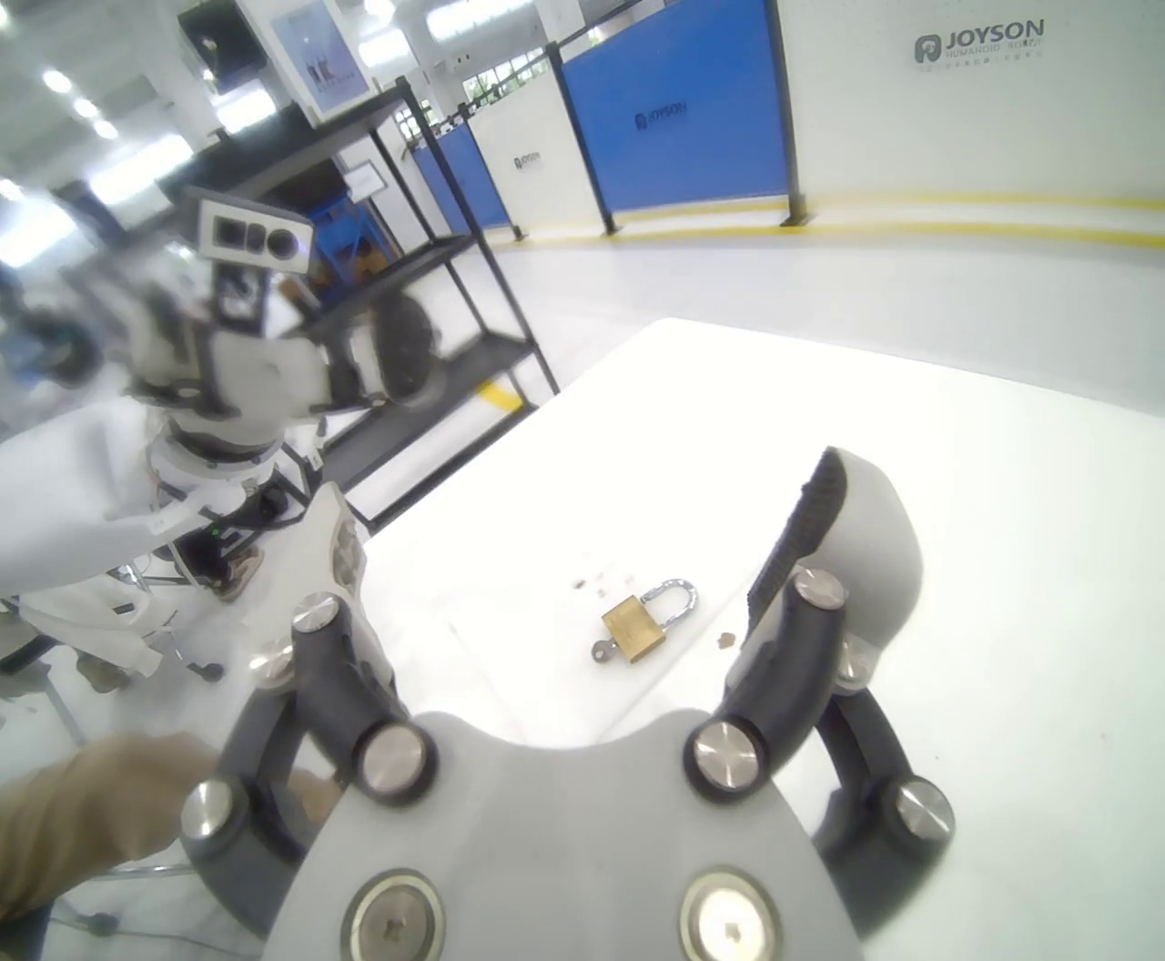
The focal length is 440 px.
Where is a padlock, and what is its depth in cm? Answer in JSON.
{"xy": [637, 635], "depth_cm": 33.8}
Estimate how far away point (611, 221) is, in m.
3.02
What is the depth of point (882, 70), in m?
1.47
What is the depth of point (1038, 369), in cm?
103.2
